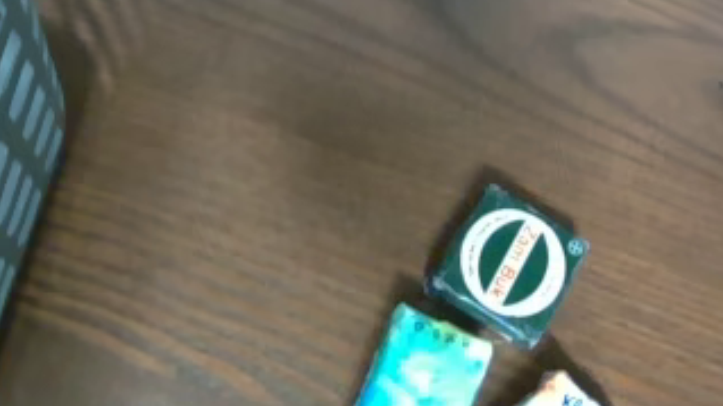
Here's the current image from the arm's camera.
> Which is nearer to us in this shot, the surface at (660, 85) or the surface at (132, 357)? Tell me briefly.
The surface at (132, 357), by the look of it.
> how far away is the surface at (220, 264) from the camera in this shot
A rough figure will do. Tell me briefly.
The camera is 39 cm from the surface at (220, 264).
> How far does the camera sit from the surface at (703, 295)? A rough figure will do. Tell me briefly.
Close to 42 cm.
